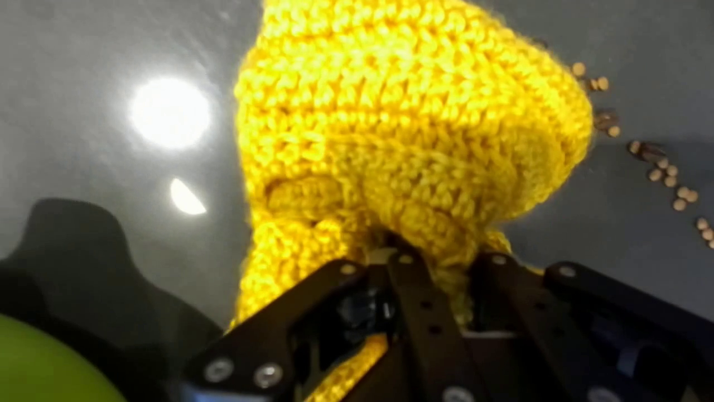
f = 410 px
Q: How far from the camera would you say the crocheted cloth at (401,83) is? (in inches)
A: 5.1 inches
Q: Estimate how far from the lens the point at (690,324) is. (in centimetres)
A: 9.9 centimetres
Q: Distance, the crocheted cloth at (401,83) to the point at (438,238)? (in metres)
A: 0.050 metres
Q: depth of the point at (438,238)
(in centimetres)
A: 12.6 centimetres
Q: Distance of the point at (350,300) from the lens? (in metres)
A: 0.112 metres
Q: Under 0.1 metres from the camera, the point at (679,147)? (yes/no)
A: no
